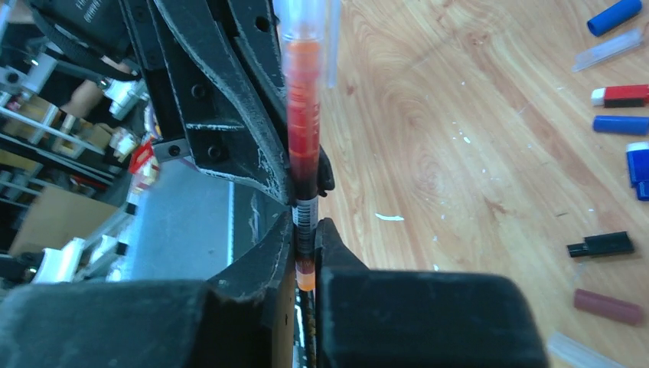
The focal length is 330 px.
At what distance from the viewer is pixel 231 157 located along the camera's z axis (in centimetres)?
15.6

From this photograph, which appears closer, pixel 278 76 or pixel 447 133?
pixel 278 76

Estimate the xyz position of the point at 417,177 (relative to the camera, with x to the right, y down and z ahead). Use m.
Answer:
(0.098, -0.005, 0.334)

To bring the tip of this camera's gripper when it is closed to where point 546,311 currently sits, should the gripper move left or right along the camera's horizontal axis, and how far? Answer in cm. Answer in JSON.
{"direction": "right", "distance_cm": 16.1}

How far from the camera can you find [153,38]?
0.146 metres

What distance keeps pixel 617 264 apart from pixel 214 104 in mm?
263

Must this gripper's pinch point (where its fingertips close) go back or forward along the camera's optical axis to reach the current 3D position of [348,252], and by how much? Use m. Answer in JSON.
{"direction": "back", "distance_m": 0.052}

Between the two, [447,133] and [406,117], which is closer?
[447,133]

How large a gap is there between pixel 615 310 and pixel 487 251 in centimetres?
8.3

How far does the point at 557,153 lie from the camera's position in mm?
259

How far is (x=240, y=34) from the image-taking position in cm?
13.5

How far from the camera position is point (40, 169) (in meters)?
3.995

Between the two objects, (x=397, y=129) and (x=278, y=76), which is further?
(x=397, y=129)

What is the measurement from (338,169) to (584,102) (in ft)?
0.816

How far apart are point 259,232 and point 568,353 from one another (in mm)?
354

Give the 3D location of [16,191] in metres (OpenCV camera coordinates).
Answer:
(-3.716, 0.111, 3.964)

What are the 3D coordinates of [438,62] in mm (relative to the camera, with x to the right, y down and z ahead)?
(135, -138, 378)

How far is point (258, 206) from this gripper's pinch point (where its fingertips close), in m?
0.348

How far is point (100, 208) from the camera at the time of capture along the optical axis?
3271 millimetres

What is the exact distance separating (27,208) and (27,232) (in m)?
1.680

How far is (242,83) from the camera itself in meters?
0.121

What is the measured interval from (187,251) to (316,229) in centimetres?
51.7

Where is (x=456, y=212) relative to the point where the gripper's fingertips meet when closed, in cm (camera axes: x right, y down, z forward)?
(12.7, 0.9, 14.4)

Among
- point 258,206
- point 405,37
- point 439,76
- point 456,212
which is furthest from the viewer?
point 258,206

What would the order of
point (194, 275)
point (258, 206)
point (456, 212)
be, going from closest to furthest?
point (456, 212)
point (258, 206)
point (194, 275)

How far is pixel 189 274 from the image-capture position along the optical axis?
537 mm

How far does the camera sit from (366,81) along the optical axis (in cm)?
44.8
